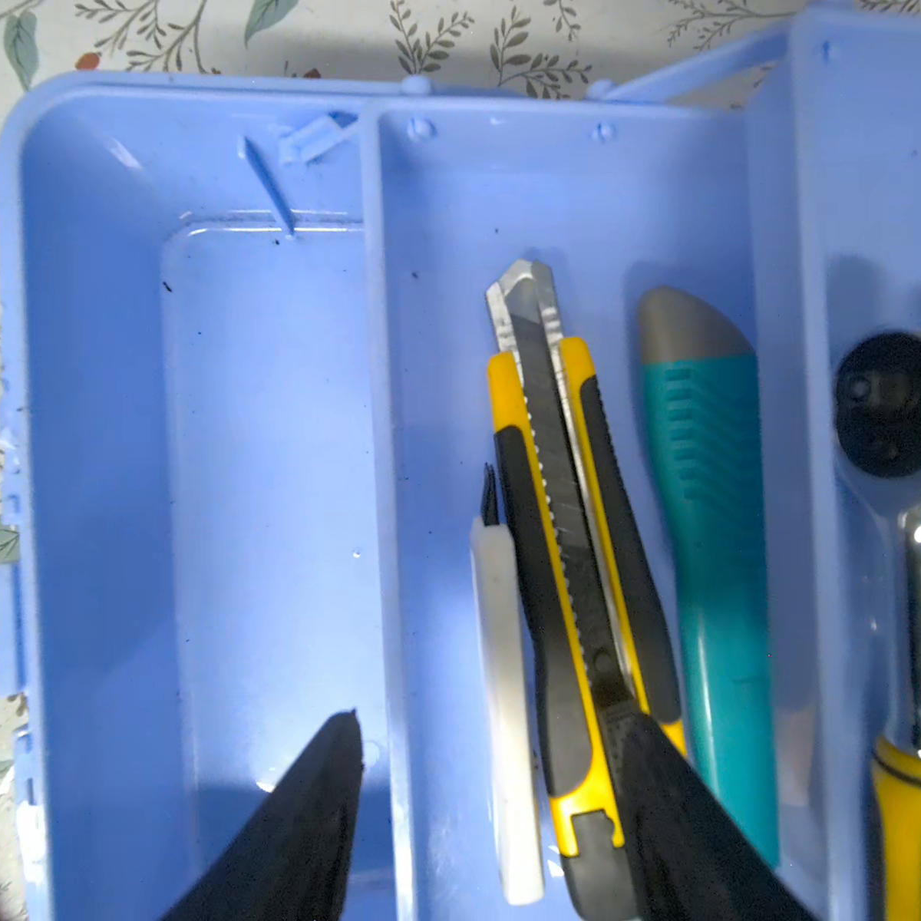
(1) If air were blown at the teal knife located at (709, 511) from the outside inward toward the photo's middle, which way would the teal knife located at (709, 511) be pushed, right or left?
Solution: left
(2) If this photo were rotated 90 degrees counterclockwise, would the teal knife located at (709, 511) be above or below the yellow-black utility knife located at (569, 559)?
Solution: above
